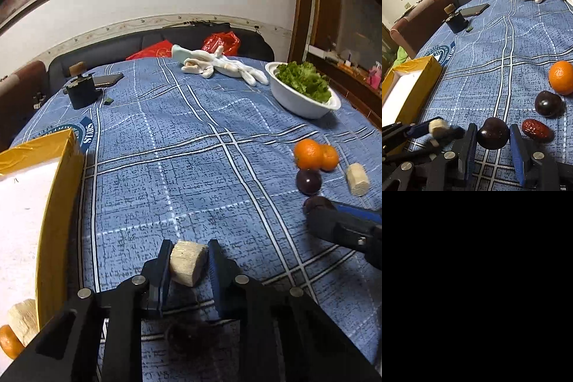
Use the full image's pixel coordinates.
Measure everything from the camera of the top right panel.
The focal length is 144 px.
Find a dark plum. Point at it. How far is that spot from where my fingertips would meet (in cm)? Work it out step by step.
Where the fingertips would meet: pixel (492, 130), depth ≈ 12.9 cm
Dark plum: pixel (493, 136), depth ≈ 10.8 cm
Ahead = object depth - fingertip depth = 10.8 - 12.9 = -2.1 cm
Right of the fingertips ≈ 0.0 cm
Down from the fingertips ≈ -0.1 cm
Distance = sqrt(ahead^2 + right^2 + down^2) = sqrt((-2.1)^2 + 0.0^2 + (-0.1)^2) = 2.1 cm
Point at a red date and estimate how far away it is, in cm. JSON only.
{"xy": [537, 130], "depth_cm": 12.6}
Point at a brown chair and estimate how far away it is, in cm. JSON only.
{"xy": [420, 24], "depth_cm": 122.4}
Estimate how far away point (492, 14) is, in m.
0.39
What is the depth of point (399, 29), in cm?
104.4
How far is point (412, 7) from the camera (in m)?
1.16
